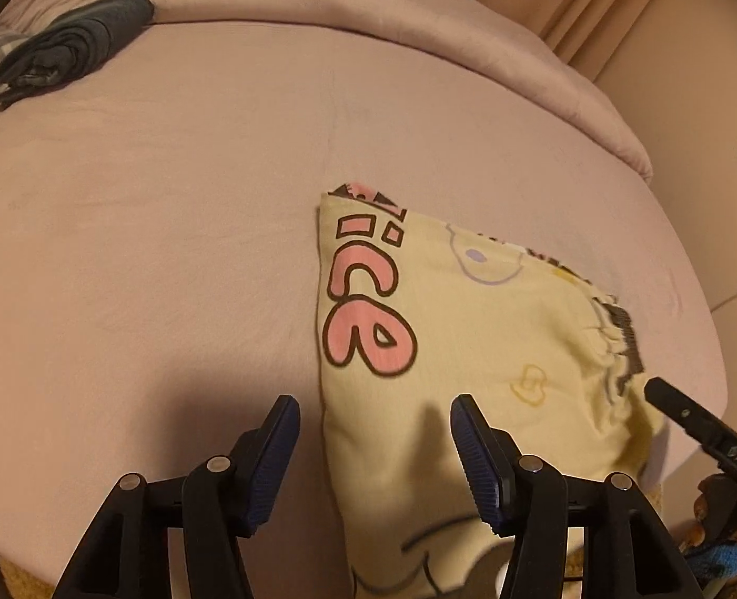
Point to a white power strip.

I can't tell, because I don't see any white power strip.

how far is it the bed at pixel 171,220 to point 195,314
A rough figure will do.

61 mm

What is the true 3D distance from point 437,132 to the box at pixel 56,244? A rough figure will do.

I can't spot any box.

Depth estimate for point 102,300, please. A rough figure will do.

117 mm

